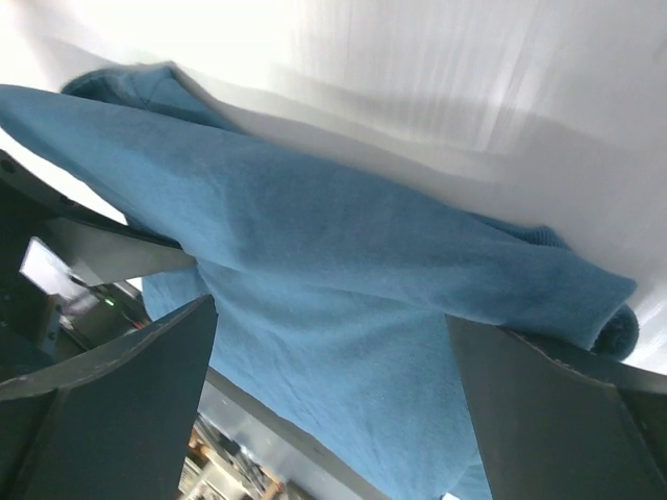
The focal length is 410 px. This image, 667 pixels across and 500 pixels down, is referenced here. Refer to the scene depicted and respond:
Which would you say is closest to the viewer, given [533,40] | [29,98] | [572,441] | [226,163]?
[572,441]

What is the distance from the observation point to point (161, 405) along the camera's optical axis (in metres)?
0.102

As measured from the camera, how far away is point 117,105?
0.611 ft

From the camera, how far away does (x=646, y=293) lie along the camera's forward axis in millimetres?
118

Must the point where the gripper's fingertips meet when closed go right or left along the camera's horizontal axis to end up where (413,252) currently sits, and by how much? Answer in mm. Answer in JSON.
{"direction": "right", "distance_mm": 28}

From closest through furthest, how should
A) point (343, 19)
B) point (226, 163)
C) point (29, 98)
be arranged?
1. point (343, 19)
2. point (226, 163)
3. point (29, 98)

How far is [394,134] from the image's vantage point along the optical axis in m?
0.132

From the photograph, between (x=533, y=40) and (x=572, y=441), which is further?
(x=533, y=40)

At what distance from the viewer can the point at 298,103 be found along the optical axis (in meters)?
0.145

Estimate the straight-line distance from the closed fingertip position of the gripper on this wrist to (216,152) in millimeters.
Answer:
72

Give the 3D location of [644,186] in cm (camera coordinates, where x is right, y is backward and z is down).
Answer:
(7.9, -10.1, -1.6)

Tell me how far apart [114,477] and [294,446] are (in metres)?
0.470

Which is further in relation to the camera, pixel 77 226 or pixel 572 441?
pixel 77 226

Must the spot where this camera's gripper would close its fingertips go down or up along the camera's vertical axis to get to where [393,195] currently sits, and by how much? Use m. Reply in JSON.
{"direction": "up", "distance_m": 0.036}

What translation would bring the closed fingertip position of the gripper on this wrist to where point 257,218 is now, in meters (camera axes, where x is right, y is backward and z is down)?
(-0.027, -0.008, -0.030)

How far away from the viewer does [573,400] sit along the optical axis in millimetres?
72

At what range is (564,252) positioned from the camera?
0.370 feet

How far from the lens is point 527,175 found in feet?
0.379

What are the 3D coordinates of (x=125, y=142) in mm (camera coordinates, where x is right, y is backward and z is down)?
(-87, -174, -46)

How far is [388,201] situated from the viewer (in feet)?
0.449

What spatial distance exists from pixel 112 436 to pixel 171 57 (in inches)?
5.73

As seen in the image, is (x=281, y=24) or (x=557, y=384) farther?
(x=281, y=24)

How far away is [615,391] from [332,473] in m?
0.484

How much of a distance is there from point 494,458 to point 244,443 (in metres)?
0.761

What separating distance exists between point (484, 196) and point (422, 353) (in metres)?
0.078

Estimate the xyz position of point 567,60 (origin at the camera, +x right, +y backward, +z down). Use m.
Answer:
(0.055, -0.093, -0.044)

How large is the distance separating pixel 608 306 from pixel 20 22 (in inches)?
11.31
